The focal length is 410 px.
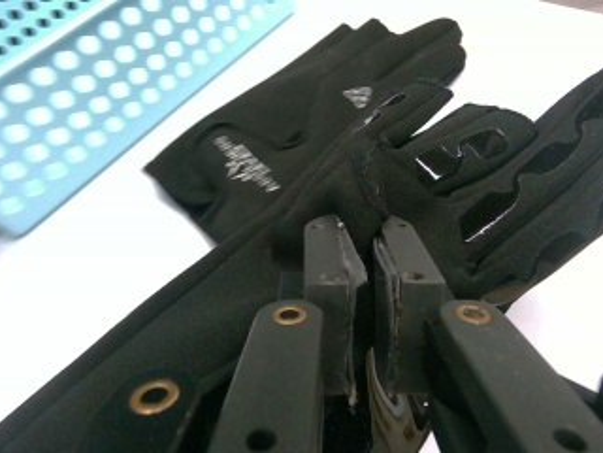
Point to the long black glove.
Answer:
(253, 272)

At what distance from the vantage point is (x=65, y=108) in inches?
9.20

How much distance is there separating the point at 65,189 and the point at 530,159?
255 mm

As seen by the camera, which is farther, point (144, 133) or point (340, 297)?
point (144, 133)

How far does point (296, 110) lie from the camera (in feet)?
0.785

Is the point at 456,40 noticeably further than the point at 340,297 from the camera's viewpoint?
Yes

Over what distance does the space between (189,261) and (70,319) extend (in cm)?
6.7

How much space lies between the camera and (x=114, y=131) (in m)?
0.263

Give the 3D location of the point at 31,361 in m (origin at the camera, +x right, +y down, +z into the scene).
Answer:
(-0.134, 0.067, 0.206)

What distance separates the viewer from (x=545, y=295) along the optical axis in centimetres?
16.7

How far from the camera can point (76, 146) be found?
250mm

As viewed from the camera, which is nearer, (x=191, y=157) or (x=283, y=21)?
(x=191, y=157)

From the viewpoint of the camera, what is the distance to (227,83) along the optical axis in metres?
0.296

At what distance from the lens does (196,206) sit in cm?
22.3

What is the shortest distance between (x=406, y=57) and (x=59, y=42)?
0.192 meters

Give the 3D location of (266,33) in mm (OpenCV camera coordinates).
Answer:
(-27, -149, 316)

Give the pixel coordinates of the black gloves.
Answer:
(317, 142)

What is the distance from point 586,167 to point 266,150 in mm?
157

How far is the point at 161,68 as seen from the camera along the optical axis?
0.266 m
